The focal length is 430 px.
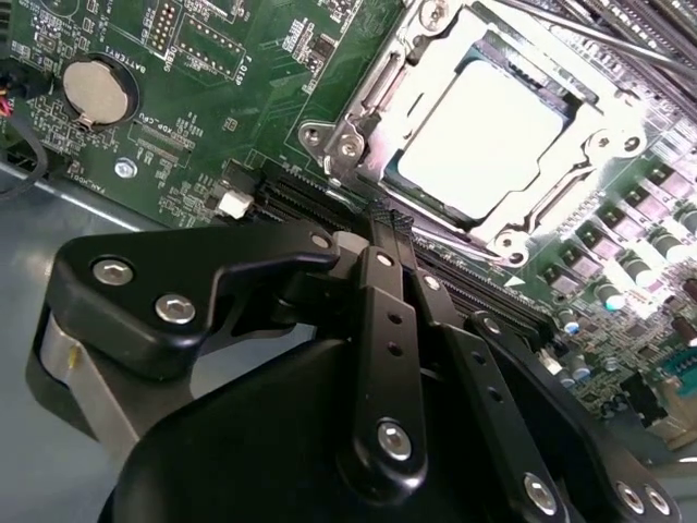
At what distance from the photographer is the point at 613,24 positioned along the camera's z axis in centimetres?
12.5

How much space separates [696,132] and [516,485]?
14.4 cm

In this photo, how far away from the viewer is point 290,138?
149 mm

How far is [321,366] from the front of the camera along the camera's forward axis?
0.264ft

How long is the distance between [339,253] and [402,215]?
50 millimetres

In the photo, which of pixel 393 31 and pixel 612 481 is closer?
pixel 612 481

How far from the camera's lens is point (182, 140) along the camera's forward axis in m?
0.15

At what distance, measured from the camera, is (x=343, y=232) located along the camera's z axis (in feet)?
0.44

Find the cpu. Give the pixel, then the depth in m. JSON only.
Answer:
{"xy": [479, 135], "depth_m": 0.139}

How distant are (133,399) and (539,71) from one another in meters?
0.14

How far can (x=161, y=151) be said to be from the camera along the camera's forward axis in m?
0.15

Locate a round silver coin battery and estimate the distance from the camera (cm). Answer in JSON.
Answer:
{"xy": [96, 88], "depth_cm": 13.5}

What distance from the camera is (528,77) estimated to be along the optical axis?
13.2 centimetres

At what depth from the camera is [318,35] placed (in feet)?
0.43

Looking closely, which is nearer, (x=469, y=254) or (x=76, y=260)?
(x=76, y=260)

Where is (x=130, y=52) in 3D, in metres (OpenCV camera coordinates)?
(-0.068, -0.065, 0.135)

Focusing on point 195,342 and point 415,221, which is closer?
point 195,342

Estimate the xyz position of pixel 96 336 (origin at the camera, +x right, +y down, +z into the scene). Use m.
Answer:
(-0.040, 0.012, 0.069)

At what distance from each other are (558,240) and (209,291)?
0.14 m
